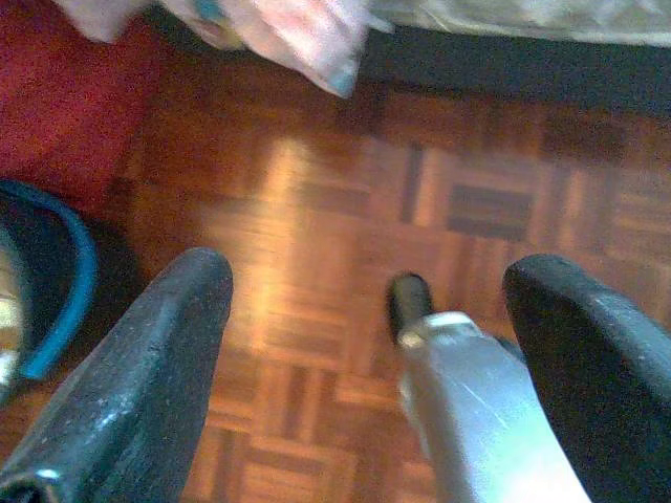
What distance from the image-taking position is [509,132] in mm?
678

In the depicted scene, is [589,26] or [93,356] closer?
[93,356]

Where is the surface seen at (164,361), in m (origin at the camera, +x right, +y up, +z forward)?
(-0.025, -0.016, 0.062)

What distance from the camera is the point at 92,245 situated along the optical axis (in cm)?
49.1

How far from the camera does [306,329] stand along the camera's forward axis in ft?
2.232

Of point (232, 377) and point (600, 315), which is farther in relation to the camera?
point (232, 377)

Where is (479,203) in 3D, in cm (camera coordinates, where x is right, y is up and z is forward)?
(23.1, 7.4, 68.0)

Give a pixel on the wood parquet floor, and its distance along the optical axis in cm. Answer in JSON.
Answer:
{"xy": [345, 211], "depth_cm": 68.1}

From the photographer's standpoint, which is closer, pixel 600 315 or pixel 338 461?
pixel 600 315

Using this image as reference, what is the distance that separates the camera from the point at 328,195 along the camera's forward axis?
681mm

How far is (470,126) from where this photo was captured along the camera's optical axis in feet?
2.226

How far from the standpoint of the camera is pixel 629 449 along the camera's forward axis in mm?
61

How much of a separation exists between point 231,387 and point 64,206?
14.35 inches

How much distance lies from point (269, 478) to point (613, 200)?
71.7cm

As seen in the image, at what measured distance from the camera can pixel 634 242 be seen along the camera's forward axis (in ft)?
2.230

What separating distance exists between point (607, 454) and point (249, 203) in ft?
2.140

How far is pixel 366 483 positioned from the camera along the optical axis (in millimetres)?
683

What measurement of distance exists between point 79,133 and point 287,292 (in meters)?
0.367
